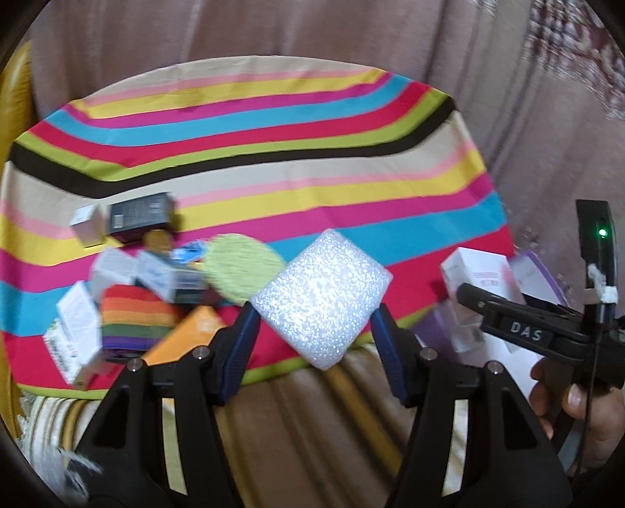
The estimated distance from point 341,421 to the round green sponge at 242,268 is 13 cm.
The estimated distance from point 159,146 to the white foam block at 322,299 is 46 cm.
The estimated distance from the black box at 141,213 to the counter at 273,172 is 20 cm.
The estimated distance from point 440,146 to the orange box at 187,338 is 50 cm.
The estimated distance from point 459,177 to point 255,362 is 45 cm.
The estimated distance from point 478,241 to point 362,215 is 19 cm.
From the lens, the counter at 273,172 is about 35 cm away.
